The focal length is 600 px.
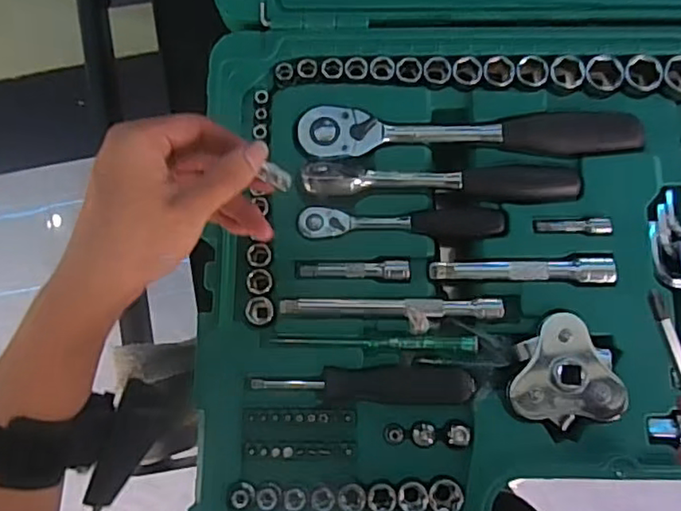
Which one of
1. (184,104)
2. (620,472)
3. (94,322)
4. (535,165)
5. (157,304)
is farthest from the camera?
(157,304)

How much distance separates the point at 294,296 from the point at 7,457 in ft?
0.63

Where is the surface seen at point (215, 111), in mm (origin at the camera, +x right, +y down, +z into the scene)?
(-91, -105, 434)

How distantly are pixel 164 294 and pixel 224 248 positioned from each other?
168 millimetres

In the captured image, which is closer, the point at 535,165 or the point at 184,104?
the point at 535,165

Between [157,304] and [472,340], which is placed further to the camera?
[157,304]

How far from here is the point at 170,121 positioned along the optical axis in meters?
0.32

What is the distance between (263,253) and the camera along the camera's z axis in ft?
1.38

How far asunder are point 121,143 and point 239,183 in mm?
63

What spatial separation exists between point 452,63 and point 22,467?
1.235 feet

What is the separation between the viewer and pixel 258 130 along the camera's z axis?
43.5cm

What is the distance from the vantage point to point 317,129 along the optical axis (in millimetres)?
436

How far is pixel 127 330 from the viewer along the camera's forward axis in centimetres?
51.8

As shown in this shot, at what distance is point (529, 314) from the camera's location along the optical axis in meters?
0.41

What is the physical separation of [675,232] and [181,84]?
39.6 cm

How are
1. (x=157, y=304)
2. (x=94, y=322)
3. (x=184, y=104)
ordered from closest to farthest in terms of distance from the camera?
(x=94, y=322), (x=184, y=104), (x=157, y=304)

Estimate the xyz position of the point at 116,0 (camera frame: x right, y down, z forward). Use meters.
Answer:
(-0.223, -0.253, 0.592)

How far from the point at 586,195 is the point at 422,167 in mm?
117

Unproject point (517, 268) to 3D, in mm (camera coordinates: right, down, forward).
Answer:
(123, 9, 415)

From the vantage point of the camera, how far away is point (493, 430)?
15.64 inches

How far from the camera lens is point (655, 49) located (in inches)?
17.27

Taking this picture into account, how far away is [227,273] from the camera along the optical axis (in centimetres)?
41.6

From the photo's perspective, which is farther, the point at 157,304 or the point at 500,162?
the point at 157,304
